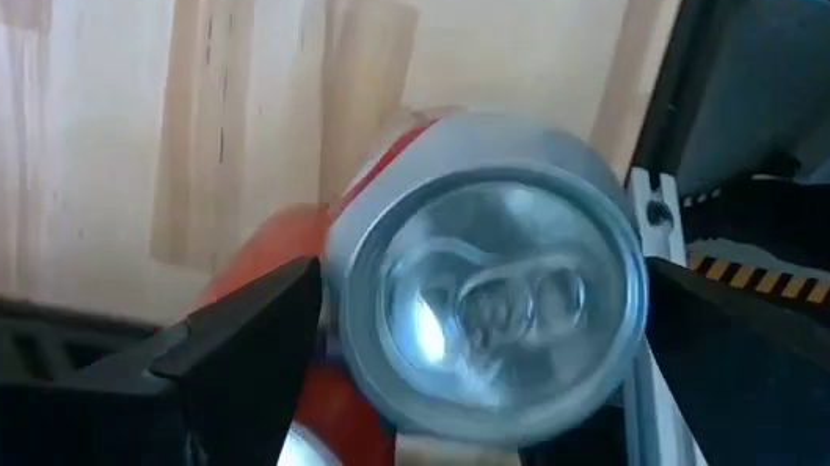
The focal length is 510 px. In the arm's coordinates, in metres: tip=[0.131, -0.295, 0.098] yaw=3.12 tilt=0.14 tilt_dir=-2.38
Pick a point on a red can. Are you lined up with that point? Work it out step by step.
Red can: pixel (476, 292)
Going straight down, the gripper lands at: (481, 277)
Gap right in the picture ~ -0.004 m
Gap up in the picture ~ 0.005 m (measured parallel to the ground, though from here the point appears below the landing spot)
Picture right, in the arm's axes = (cos(yaw), sin(yaw)) = (cos(3.12), sin(3.12)) = (-1.000, 0.022)
Picture up, in the arm's axes = (-sin(yaw), cos(yaw)) = (-0.022, -1.000)
Move = gap right * picture right + gap up * picture up = -0.004 * (-1.000, 0.022) + 0.005 * (-0.022, -1.000) = (0.004, -0.005) m
Target = tip + move = (0.131, -0.295) + (0.004, -0.005) = (0.135, -0.300) m
Length of the move = sqrt(0.004**2 + (-0.005)**2) = 0.006 m
Lined up (within 0.02 m)? 0.006 < 0.02, so yes
